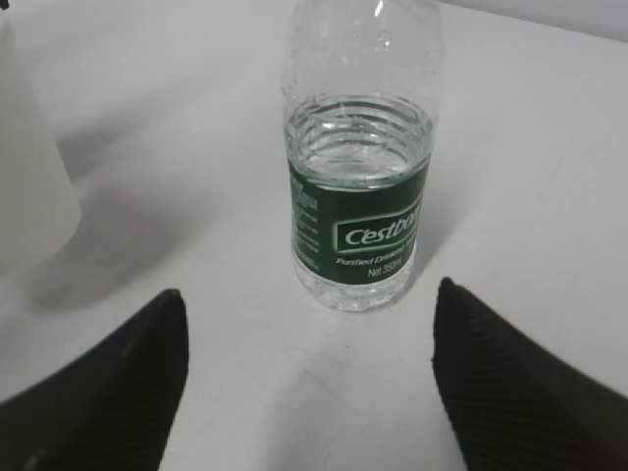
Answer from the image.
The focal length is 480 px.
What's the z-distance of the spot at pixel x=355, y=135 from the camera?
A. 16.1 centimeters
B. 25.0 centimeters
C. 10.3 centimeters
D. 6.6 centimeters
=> A
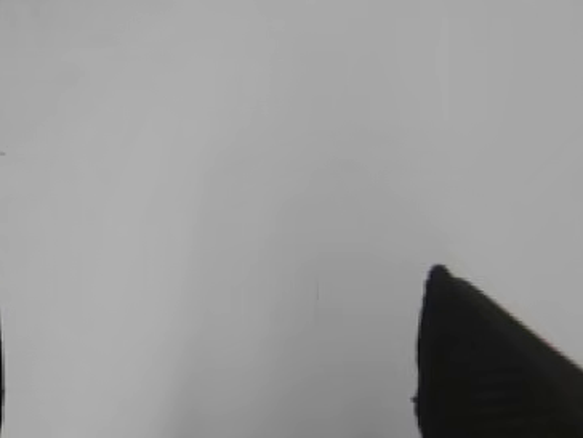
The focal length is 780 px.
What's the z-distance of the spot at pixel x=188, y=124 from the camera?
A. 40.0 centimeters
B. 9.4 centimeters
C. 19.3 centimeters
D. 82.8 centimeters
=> A
